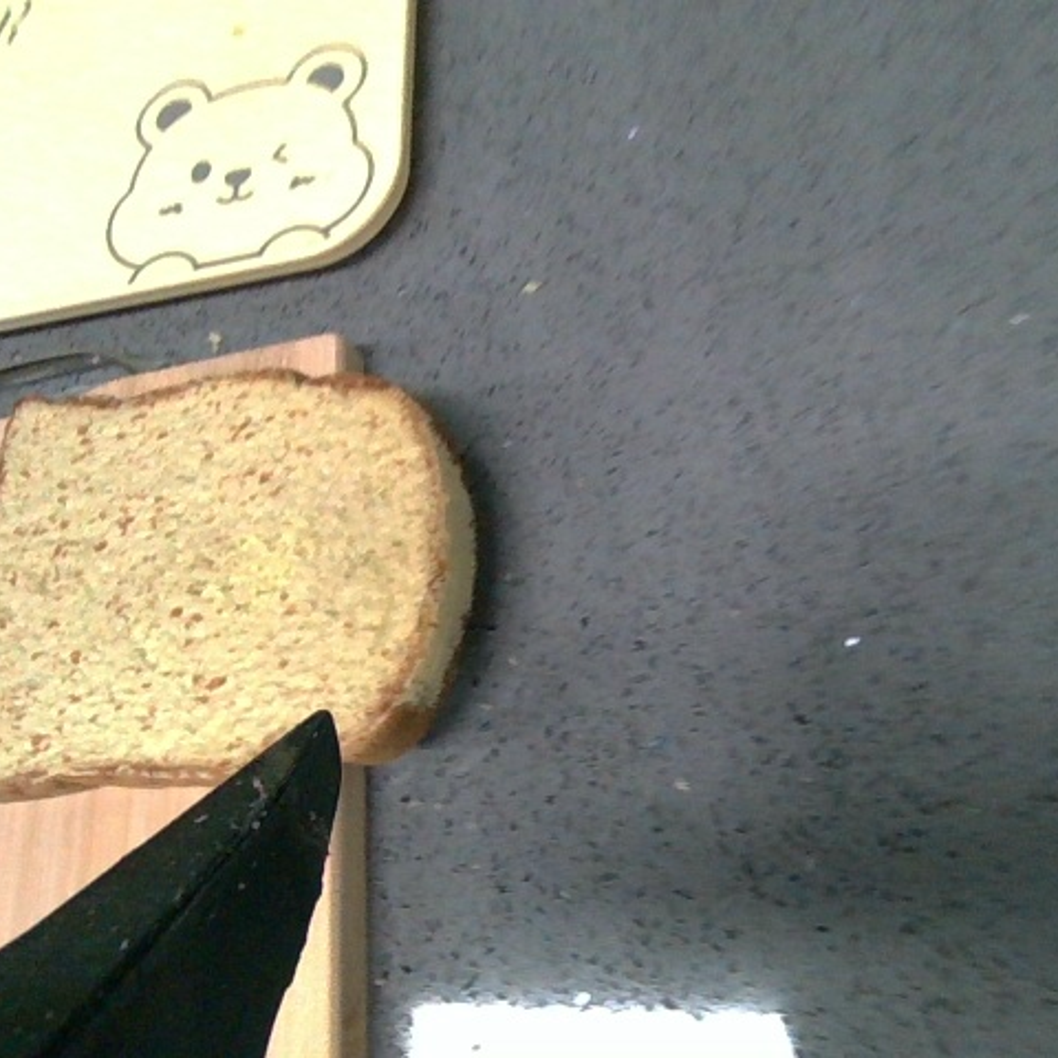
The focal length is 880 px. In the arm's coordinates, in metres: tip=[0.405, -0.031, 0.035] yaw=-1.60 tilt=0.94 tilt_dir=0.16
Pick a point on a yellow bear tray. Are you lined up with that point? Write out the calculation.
Yellow bear tray: at (120, 153)
Going straight down, the gripper lands at: (767, 822)
Gap right in the picture ≈ -0.228 m
Gap up in the picture ≈ 0.244 m
Picture right, in the arm's axes = (cos(yaw), sin(yaw)) = (cos(-1.60), sin(-1.60)) = (-0.029, -1.000)
Picture up, in the arm's axes = (-sin(yaw), cos(yaw)) = (1.000, -0.029)
Move = gap right * picture right + gap up * picture up = -0.228 * (-0.029, -1.000) + 0.244 * (1.000, -0.029) = (0.251, 0.221) m
Target = tip + move = (0.405, -0.031) + (0.251, 0.221) = (0.656, 0.190) m
Length of the move = sqrt(0.251^2 + 0.221^2) = 0.334 m
Lined up (within 0.02 m)? 0.334 >= 0.02, so no
